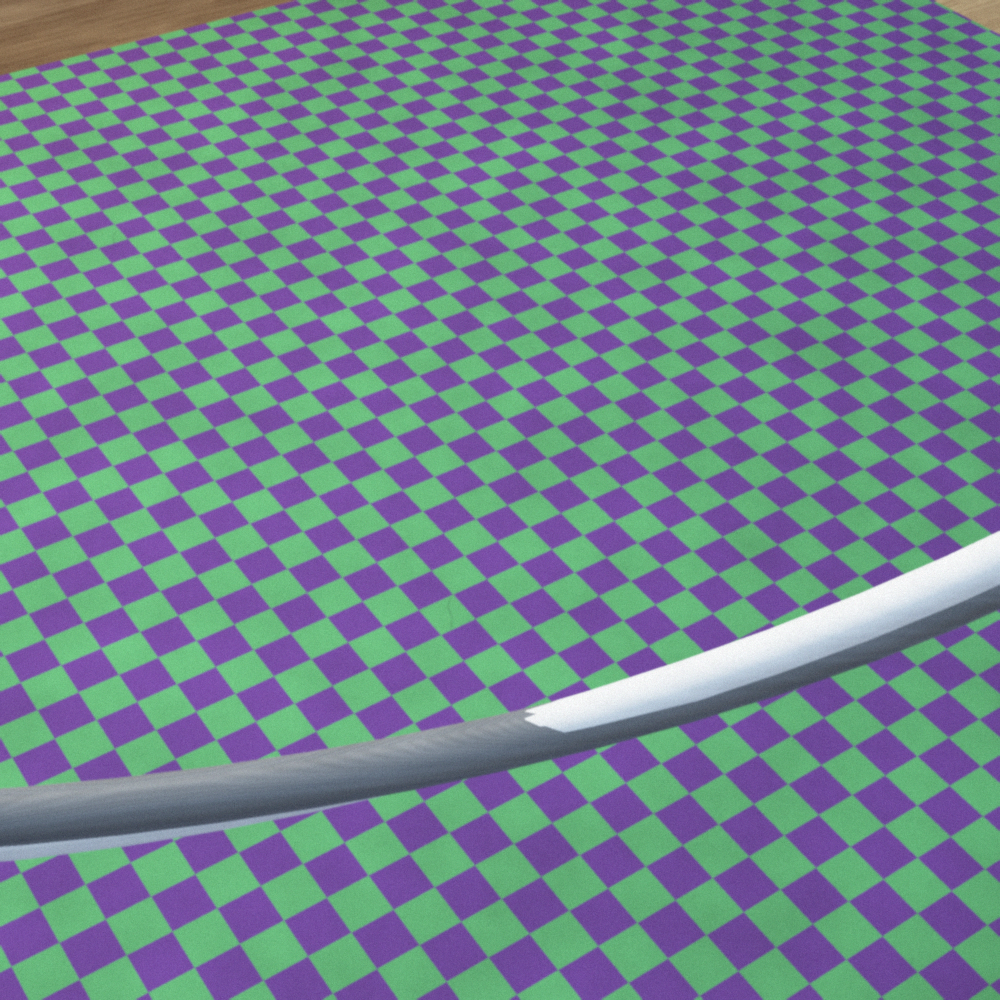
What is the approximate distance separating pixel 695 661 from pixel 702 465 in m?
0.439

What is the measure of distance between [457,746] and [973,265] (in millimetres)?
664

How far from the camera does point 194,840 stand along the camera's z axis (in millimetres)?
621

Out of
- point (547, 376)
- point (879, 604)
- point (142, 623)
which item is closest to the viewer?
point (879, 604)

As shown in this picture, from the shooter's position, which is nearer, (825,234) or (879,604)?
(879,604)

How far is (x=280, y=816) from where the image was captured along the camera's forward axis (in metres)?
0.362

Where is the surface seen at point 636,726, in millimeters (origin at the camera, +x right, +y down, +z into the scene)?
(30, 50, 361)

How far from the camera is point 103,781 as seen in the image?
35.6cm

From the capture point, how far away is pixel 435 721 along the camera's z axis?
0.668 metres

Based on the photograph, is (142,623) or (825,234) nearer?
(142,623)

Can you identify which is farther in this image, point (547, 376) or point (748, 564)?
point (547, 376)

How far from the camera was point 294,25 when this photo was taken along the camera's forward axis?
1138 millimetres

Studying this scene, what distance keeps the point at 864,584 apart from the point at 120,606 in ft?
1.084

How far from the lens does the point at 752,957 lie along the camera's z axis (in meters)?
0.589

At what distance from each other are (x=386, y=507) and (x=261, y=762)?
0.408 m

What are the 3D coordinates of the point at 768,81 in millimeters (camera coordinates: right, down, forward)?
(180, -280, 1093)

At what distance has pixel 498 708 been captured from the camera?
674 millimetres

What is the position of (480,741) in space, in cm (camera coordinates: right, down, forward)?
(-0.4, 5.3, 36.0)

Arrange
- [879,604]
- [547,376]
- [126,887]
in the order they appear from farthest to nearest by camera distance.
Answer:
1. [547,376]
2. [126,887]
3. [879,604]

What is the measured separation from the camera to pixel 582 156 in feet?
3.323

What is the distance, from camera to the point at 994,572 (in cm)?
34.9

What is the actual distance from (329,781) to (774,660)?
0.101 m

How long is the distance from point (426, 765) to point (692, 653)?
0.355 meters
